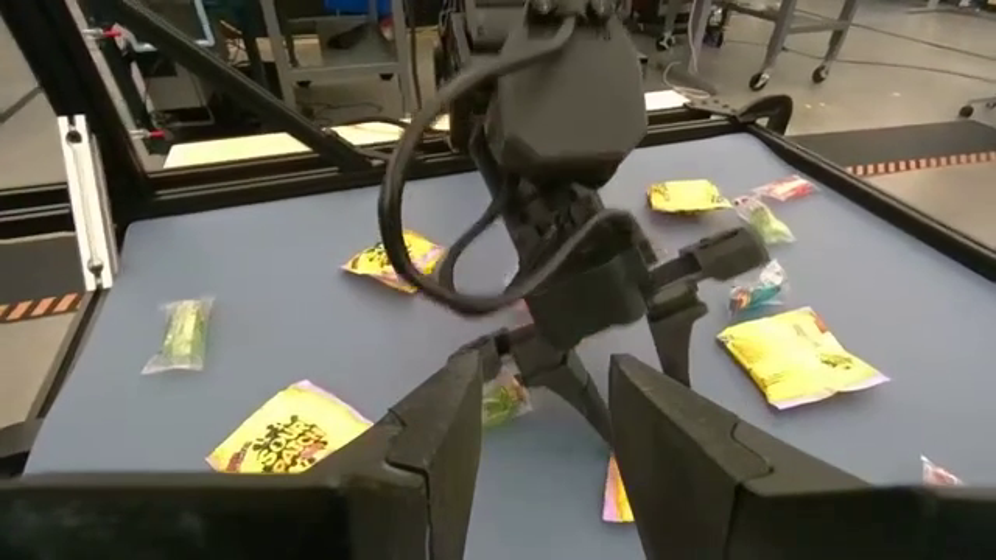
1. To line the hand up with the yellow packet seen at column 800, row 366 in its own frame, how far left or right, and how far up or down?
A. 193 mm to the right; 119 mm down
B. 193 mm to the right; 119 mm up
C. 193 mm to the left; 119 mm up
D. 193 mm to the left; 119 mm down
A.
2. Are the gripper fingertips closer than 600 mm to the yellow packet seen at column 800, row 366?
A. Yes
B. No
A.
